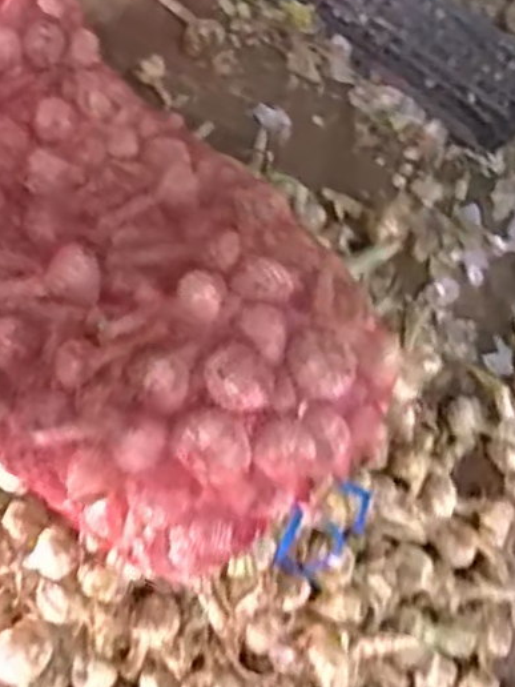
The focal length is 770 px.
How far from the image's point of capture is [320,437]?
0.65m

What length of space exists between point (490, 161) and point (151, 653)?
0.74m

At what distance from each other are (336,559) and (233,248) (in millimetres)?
354

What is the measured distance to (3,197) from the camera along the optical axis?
0.73 meters

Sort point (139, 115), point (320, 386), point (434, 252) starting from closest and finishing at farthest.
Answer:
1. point (320, 386)
2. point (139, 115)
3. point (434, 252)

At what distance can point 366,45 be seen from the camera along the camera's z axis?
1011 millimetres

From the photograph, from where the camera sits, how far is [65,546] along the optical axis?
33.40 inches

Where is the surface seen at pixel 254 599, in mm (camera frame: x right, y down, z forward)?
(-5, 253, 852)

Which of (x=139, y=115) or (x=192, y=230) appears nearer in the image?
(x=192, y=230)

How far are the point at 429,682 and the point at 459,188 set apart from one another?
594 mm

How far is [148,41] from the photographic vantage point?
997mm

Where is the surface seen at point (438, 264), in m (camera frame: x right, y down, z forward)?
(0.237, -0.109, 1.022)

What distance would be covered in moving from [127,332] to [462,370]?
531 millimetres

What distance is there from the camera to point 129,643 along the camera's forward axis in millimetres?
876

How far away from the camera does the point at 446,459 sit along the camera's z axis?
3.313ft

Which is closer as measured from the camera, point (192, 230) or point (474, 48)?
point (192, 230)

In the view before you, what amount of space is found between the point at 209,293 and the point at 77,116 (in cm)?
30.6

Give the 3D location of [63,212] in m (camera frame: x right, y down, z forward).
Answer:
(-0.189, -0.128, 0.724)

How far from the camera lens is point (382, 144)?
1.05 m

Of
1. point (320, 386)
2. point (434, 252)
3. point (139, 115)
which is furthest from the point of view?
point (434, 252)

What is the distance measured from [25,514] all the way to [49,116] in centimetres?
43.1

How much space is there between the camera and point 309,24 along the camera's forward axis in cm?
101.4
